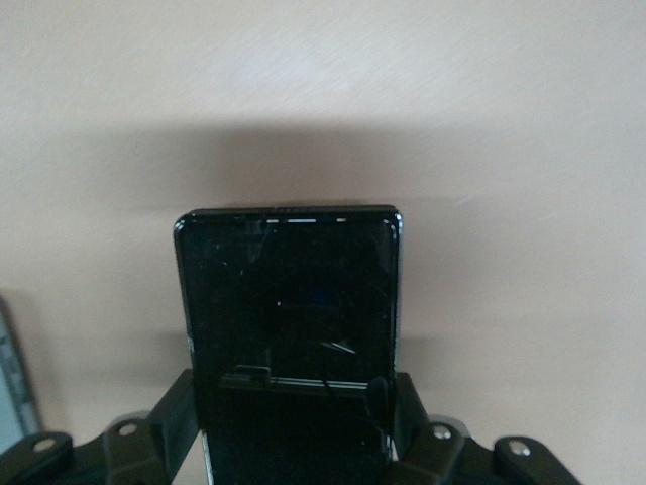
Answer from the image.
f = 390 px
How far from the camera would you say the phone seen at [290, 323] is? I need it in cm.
12 cm.

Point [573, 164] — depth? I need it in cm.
15 cm.

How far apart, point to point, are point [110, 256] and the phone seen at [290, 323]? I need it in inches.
3 in.

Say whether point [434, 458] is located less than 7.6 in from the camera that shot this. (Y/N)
Y.

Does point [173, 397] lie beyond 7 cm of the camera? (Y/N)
Y.

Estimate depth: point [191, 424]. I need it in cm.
14 cm.

